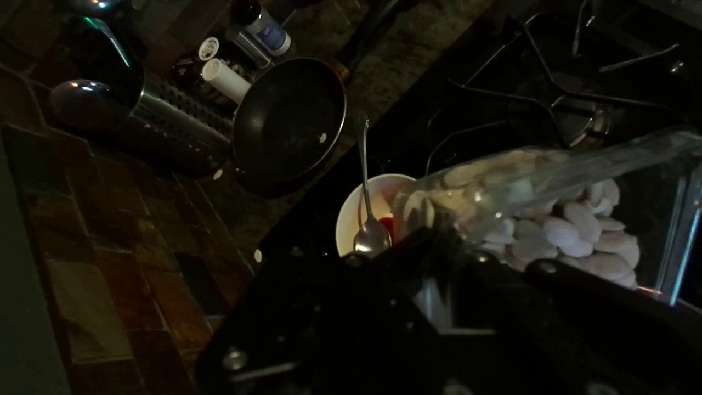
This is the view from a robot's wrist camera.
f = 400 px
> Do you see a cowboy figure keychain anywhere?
no
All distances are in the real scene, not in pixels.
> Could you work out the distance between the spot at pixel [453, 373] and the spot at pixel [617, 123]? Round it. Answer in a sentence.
The Euclidean distance from the spot at pixel [453, 373] to the spot at pixel [617, 123] measures 18 inches.
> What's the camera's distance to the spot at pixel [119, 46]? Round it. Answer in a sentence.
The camera is separated from the spot at pixel [119, 46] by 22 inches.
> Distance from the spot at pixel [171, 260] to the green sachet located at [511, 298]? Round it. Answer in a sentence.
The camera can't see the green sachet from here.
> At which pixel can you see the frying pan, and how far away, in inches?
[279, 117], 26 inches
